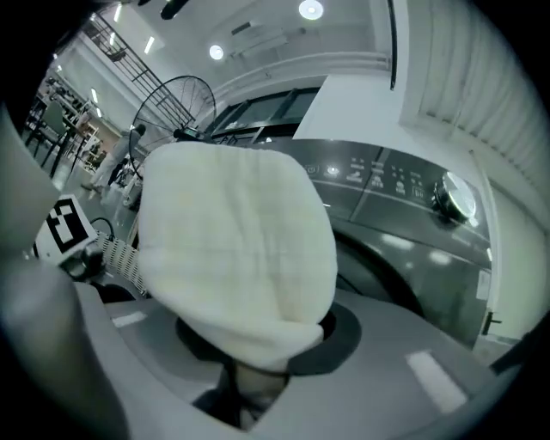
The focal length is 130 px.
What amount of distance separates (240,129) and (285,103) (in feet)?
4.132

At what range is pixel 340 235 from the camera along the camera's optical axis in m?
0.120

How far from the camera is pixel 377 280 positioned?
100 millimetres

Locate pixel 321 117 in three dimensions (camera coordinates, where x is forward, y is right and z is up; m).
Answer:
(1.327, 0.603, 1.226)

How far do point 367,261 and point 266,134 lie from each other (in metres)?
2.620

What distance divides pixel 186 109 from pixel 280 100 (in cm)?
342.9

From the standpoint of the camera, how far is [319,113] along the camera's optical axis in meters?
1.378

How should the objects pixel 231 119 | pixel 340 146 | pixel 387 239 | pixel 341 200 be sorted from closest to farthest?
pixel 387 239
pixel 341 200
pixel 340 146
pixel 231 119

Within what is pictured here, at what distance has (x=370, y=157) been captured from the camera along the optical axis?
138mm

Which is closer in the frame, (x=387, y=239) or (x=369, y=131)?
(x=387, y=239)

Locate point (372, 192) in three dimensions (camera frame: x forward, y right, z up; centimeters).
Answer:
(12.1, 10.9, 2.6)

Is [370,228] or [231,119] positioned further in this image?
[231,119]

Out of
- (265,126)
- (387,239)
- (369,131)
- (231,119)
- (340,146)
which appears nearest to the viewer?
(387,239)

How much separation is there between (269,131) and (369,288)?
261.0 centimetres

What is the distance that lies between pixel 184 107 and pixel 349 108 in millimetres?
5224

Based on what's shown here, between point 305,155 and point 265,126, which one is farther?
point 265,126

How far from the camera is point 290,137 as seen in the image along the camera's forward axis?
202.4 centimetres

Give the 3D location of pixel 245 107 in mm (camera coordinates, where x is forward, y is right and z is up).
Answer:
(3296, -863, 3359)

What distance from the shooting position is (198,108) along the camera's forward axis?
3.668 m

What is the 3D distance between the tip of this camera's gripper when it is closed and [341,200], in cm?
10.9

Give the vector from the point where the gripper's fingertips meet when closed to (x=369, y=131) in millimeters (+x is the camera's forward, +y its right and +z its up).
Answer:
(906, 991, 917)

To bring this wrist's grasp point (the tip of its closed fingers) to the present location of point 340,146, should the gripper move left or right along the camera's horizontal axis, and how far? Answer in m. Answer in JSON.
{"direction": "right", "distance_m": 0.104}

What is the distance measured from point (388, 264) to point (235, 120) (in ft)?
14.350

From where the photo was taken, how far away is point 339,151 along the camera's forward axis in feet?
0.518

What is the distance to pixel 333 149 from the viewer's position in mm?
163

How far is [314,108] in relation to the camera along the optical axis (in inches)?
57.25
